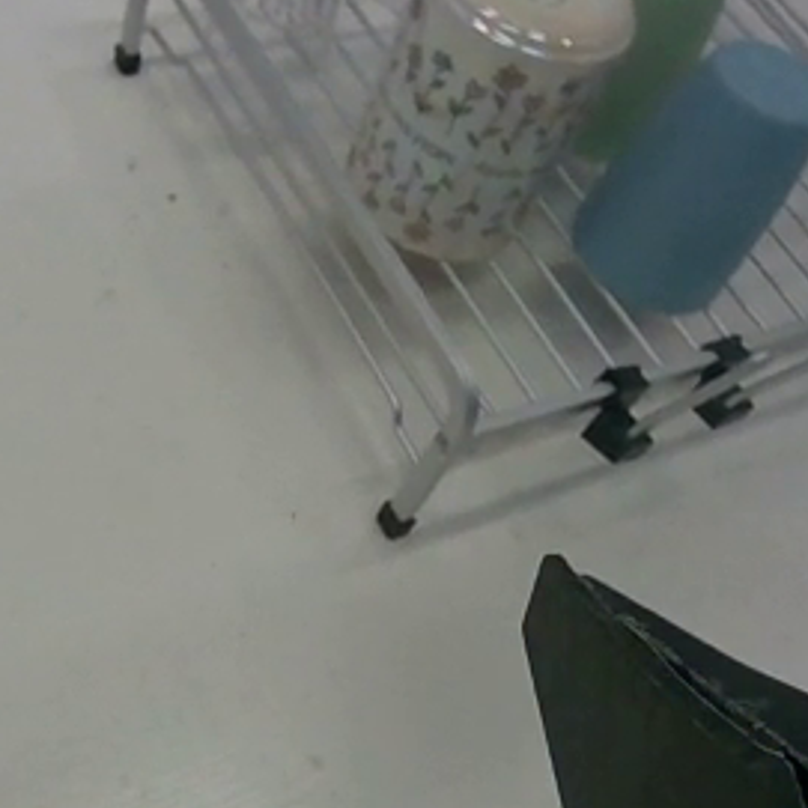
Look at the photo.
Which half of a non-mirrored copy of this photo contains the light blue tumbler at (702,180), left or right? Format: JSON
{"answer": "right"}

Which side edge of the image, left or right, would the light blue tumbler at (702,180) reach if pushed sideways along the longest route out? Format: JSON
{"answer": "left"}

